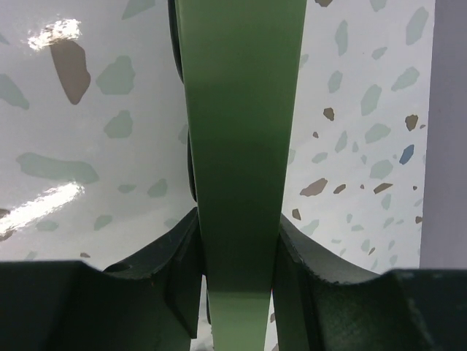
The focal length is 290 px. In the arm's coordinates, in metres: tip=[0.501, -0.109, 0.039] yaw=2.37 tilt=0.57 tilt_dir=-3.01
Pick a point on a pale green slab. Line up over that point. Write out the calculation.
Pale green slab: pixel (241, 131)
Spot straight below the gripper: (236, 214)
Error right in the image ≈ -0.015 m
Error up in the image ≈ 0.057 m
Image right, in the arm's axes = (cos(yaw), sin(yaw)) = (cos(2.37), sin(2.37)) = (-0.717, 0.697)
Image up, in the arm's axes = (-sin(yaw), cos(yaw)) = (-0.697, -0.717)
Move = error right × image right + error up × image up = -0.015 × (-0.717, 0.697) + 0.057 × (-0.697, -0.717) = (-0.029, -0.051) m
Goal = tip + move = (0.501, -0.109) + (-0.029, -0.051) = (0.472, -0.160) m
Distance to move = √((-0.029)² + (-0.051)²) = 0.059 m
Already lined up (within 0.02 m)? 0.059 ≥ 0.02, so no
